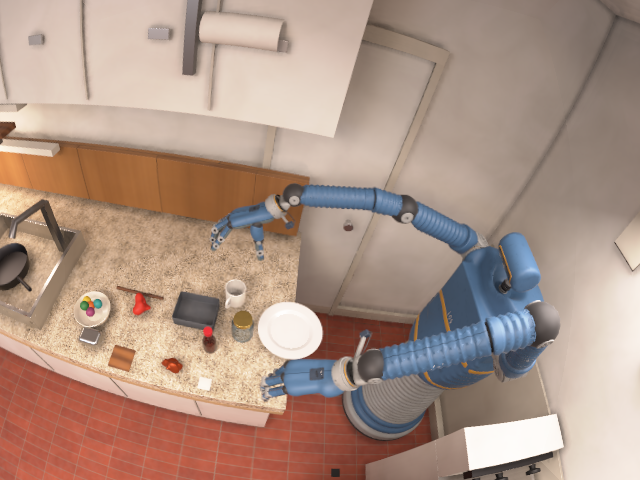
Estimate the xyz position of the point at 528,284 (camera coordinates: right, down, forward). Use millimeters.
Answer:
(712, 152, 949)

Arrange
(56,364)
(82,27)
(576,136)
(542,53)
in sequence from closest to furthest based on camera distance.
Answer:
1. (82,27)
2. (542,53)
3. (576,136)
4. (56,364)

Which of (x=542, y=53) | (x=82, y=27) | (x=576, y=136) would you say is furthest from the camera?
(x=576, y=136)

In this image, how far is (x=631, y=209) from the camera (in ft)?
2.971

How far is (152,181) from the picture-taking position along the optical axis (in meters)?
1.485

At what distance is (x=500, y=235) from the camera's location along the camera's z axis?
1.846m

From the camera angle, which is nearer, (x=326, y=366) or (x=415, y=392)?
(x=326, y=366)

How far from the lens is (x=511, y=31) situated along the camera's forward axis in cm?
106.7

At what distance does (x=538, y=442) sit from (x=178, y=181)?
6.686 ft

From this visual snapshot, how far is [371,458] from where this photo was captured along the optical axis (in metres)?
1.784

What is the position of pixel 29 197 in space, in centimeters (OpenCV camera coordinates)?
(-185.1, -27.1, 148.2)

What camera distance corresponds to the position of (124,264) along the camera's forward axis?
138.1cm

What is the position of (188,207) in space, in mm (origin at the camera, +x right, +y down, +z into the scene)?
(-687, -170, 1604)

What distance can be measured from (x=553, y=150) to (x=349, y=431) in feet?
6.966

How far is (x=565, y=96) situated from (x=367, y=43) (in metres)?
1.081

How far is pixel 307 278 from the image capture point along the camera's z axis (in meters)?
2.222

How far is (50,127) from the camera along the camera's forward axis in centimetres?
141.7

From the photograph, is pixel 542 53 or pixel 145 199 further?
pixel 145 199

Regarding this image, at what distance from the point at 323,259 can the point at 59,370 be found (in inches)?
77.38

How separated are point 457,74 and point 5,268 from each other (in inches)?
95.75

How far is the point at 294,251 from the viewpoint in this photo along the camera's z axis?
169.5cm

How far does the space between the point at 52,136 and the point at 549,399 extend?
309.5cm

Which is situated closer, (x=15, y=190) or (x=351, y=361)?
(x=351, y=361)
